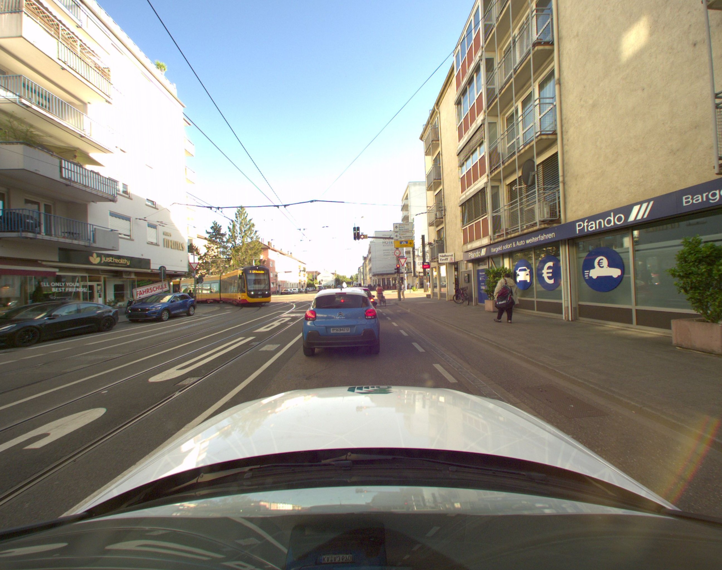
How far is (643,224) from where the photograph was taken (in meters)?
6.62

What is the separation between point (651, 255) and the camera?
19.9 feet

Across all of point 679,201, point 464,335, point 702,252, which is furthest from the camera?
point 464,335

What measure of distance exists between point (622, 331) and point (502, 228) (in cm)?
561

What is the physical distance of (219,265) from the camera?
56.9m

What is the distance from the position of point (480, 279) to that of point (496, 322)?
19.9 feet

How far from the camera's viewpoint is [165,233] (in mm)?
21412

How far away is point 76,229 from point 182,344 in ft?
46.6

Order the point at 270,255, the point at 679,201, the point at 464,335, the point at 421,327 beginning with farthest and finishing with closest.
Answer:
the point at 270,255, the point at 421,327, the point at 464,335, the point at 679,201

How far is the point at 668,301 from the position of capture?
5791 millimetres

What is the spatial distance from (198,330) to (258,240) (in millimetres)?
55327

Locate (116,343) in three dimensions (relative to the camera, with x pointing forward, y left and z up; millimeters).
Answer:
(8430, 7793, -1852)

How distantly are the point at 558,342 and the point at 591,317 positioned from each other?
2.82m

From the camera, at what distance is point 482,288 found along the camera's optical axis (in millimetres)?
14073

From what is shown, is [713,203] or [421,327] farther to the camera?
[421,327]

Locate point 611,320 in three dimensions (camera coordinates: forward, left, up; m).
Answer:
(7.05, -6.41, -0.96)

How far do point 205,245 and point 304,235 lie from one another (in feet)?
156

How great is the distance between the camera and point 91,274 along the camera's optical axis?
16546mm

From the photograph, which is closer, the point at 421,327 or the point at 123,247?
the point at 421,327

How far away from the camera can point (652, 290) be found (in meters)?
6.06

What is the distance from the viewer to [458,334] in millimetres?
7862

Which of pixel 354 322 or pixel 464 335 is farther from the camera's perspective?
pixel 464 335

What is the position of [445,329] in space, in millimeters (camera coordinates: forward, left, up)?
(8914, -2620, -1492)
